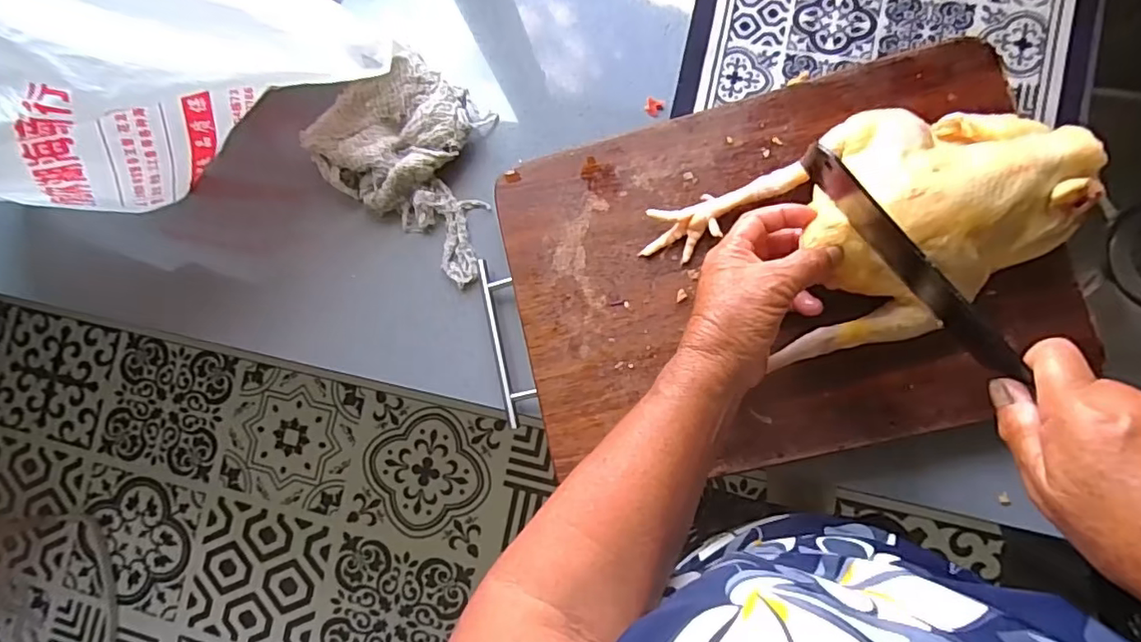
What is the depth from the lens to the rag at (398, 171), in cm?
51.0
